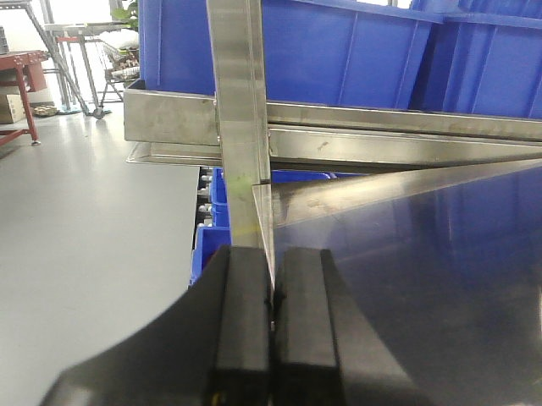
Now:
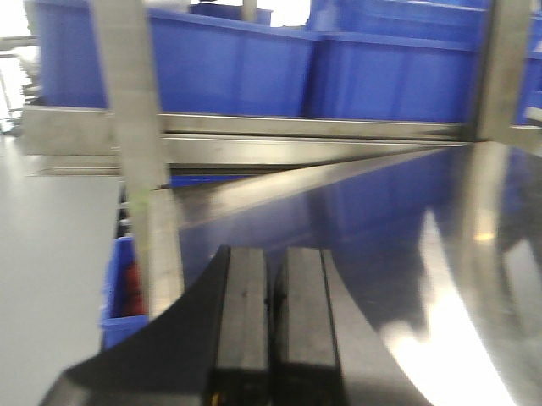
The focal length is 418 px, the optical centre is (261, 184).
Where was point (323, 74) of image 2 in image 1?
[443, 62]
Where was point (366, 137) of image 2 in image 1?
[491, 136]
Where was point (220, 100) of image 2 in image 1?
[323, 88]
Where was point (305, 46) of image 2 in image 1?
[424, 29]
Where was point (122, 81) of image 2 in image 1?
[230, 66]
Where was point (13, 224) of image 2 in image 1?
[95, 202]
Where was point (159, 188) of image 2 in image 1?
[260, 183]
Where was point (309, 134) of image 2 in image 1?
[425, 129]
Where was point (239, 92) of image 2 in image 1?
[344, 80]
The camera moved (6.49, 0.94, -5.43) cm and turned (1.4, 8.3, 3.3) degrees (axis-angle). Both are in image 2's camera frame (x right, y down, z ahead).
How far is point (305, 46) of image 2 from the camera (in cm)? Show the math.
In image 1: (424, 29)
Lens distortion: small
With the camera's turn undone = (424, 29) rotated by (-1.4, -8.3, -3.3) degrees = (348, 40)
Shift in x = 348 - 305 = 43 px
Pixels from centre = 348 - 261 = 87 px
Depth = (focal length · move right - pixels from centre · move ahead) / shift = (418 · 6.49 - 87 · (-5.43)) / 43 = (2712.82 - (-472.41)) / 43 = 3185.23 / 43 = 74.1 cm
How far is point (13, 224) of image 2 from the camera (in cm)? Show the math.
In image 1: (95, 202)
Lens distortion: small
With the camera's turn undone = (95, 202) rotated by (-1.4, -8.3, -3.3) degrees = (21, 226)
Shift in x = 21 - 13 = 8 px, too small to triangulate
Depth by eye ≈ 216.1 cm
